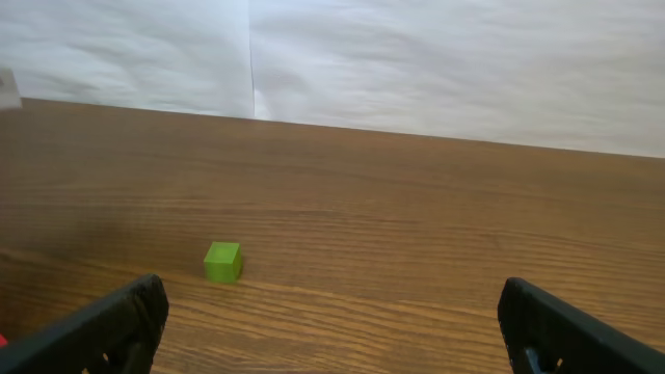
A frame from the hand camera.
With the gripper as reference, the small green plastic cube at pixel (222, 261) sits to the left.
